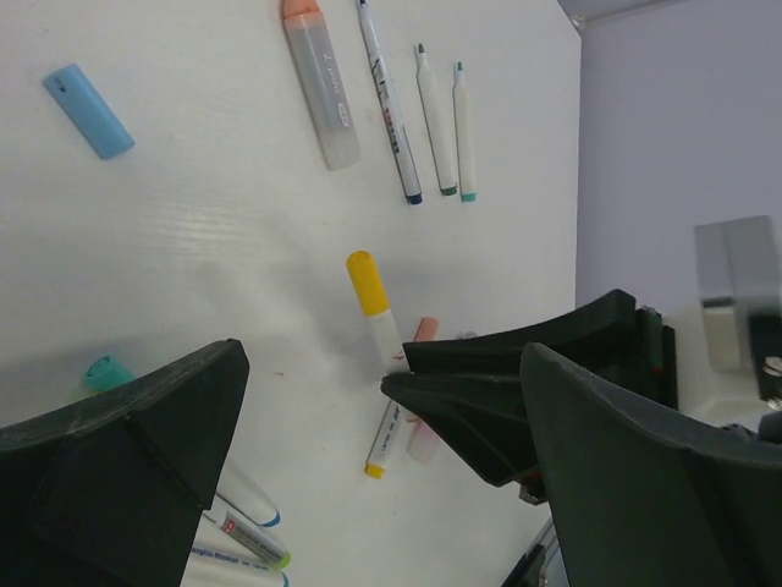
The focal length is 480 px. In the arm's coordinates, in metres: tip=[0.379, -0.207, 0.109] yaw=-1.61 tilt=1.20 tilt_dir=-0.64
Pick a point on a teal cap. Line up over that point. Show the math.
Teal cap: at (106, 373)
Going straight down, the gripper lands at: (192, 331)
Offset right in the picture ≈ -0.039 m
Offset up in the picture ≈ -0.013 m
Picture right, in the arm's axes = (cos(yaw), sin(yaw)) = (cos(-1.61), sin(-1.61)) = (-0.039, -0.999)
Picture up, in the arm's axes = (-sin(yaw), cos(yaw)) = (0.999, -0.039)
Move = offset right · picture right + offset up · picture up = -0.039 · (-0.039, -0.999) + (-0.013) · (0.999, -0.039) = (-0.011, 0.039) m
Goal = tip + move = (0.379, -0.207) + (-0.011, 0.039) = (0.368, -0.168) m
Distance to move = √((-0.011)² + 0.039²) = 0.041 m
Lined up already (within 0.02 m)? 0.041 ≥ 0.02, so no
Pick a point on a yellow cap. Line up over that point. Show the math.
Yellow cap: at (362, 268)
Going straight down, the gripper lands at: (192, 331)
Offset right in the picture ≈ 0.043 m
Offset up in the picture ≈ 0.029 m
Picture right, in the arm's axes = (cos(yaw), sin(yaw)) = (cos(-1.61), sin(-1.61)) = (-0.039, -0.999)
Picture up, in the arm's axes = (-sin(yaw), cos(yaw)) = (0.999, -0.039)
Move = offset right · picture right + offset up · picture up = 0.043 · (-0.039, -0.999) + 0.029 · (0.999, -0.039) = (0.027, -0.044) m
Goal = tip + move = (0.379, -0.207) + (0.027, -0.044) = (0.406, -0.251) m
Distance to move = √(0.027² + (-0.044)²) = 0.052 m
Lined up already (within 0.02 m)? 0.052 ≥ 0.02, so no
